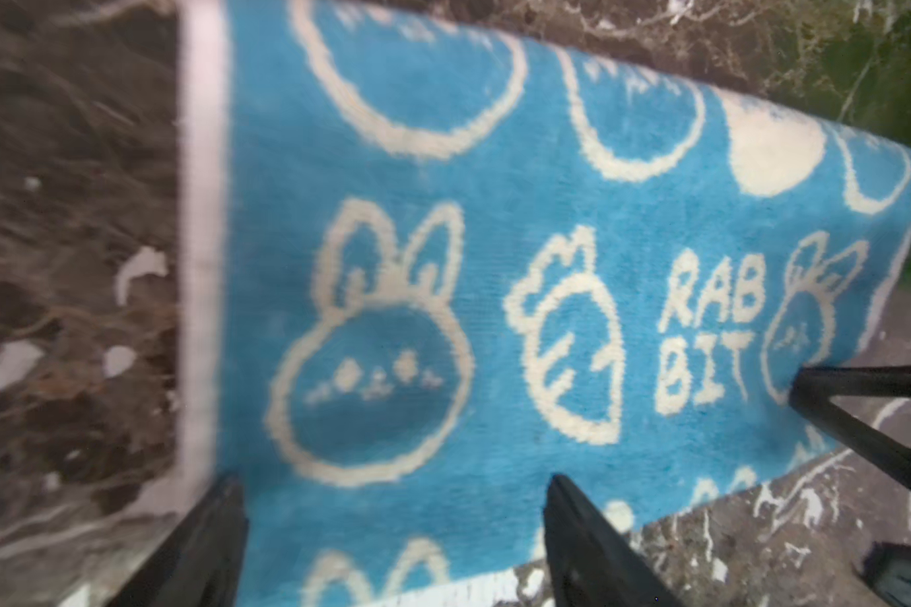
The blue towel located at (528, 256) is located 66 millimetres from the end effector's fingertips.
